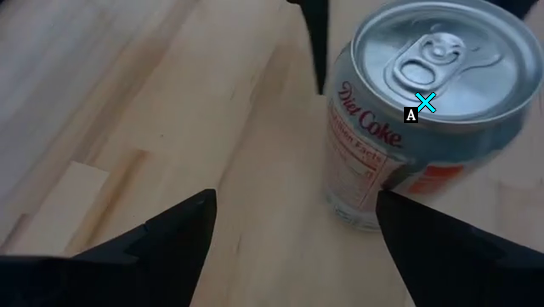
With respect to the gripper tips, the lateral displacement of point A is 1.5 inches right.
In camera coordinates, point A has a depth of 3.5 inches.
